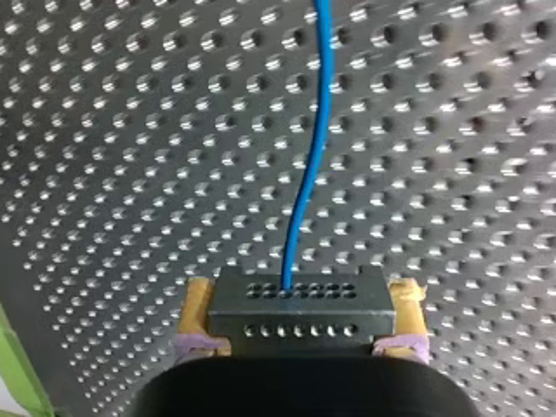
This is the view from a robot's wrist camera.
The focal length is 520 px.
Prompt: From the camera, how far is the spot at pixel (x=480, y=383)?
(1) 46.5 centimetres
(2) 21.3 centimetres
(3) 31.4 centimetres
Response: 3

Prompt: The spot at pixel (x=548, y=120) is how far from the camera?
(1) 12.0 centimetres
(2) 22.2 centimetres
Response: 2

Prompt: Taking depth into account, what's the distance between the spot at pixel (x=26, y=33) and the spot at pixel (x=548, y=120)?
(1) 25.5 centimetres
(2) 12.6 centimetres
(3) 6.2 centimetres
(4) 51.6 centimetres
Response: 1

